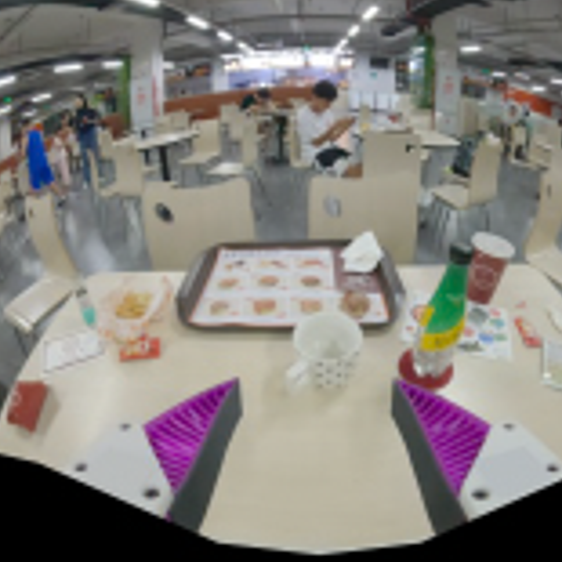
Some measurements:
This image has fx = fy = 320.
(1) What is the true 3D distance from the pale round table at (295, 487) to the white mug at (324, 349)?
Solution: 20.9 centimetres
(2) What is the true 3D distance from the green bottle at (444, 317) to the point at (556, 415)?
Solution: 27.7 centimetres
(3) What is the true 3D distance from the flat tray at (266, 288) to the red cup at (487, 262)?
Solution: 43.1 centimetres
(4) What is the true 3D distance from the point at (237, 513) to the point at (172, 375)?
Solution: 24.7 centimetres
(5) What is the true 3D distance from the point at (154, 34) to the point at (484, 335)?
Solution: 775.0 centimetres
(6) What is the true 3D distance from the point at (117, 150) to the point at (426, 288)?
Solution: 244.2 centimetres
